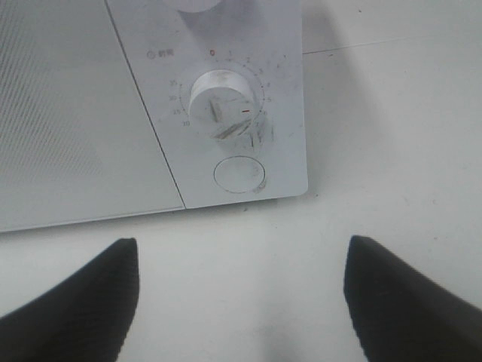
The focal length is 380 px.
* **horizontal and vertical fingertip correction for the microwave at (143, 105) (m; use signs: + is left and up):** +0.06, +0.03
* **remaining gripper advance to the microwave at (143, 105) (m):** 0.12
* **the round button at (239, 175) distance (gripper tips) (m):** 0.14
